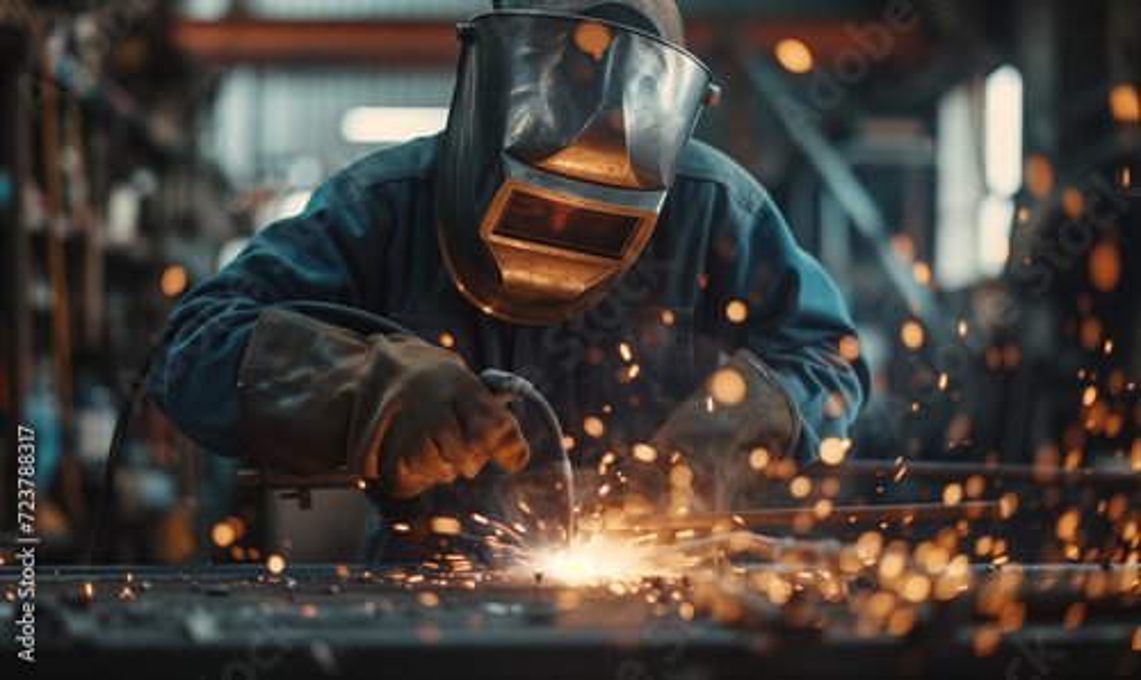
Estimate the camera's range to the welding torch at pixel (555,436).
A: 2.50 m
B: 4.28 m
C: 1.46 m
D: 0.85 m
C

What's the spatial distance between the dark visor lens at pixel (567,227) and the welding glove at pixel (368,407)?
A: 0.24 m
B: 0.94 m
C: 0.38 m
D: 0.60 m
A

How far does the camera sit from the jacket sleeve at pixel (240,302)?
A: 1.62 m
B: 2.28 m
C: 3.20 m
A

